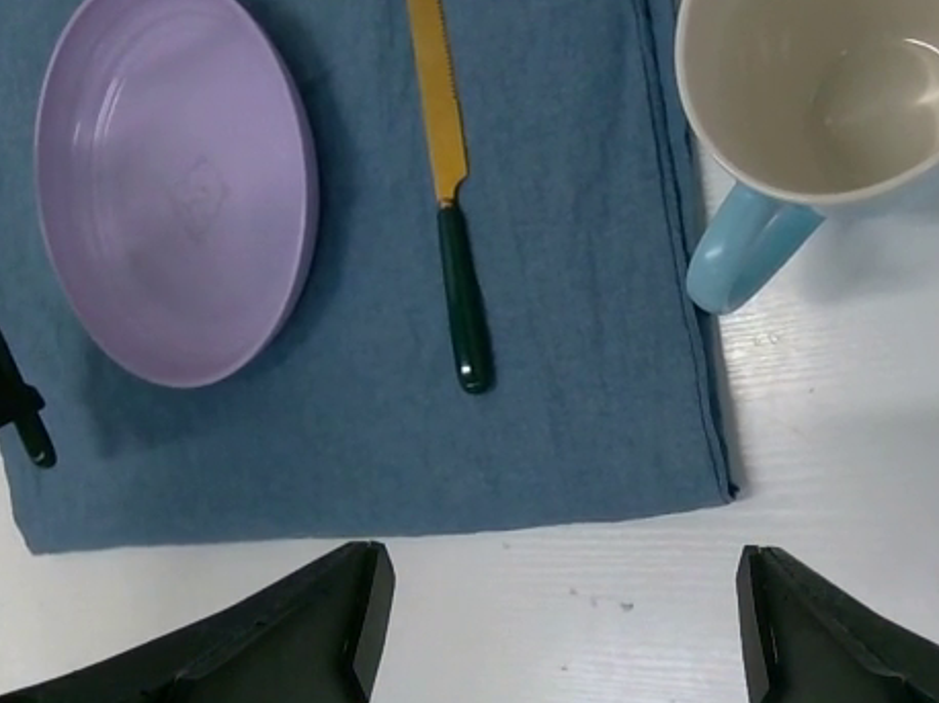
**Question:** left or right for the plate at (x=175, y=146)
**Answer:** Left.

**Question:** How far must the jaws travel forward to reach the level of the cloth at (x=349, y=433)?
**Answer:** About 18.4 cm.

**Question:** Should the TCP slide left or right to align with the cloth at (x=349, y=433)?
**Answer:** Left.

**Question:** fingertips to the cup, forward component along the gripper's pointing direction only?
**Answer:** About 19.1 cm.

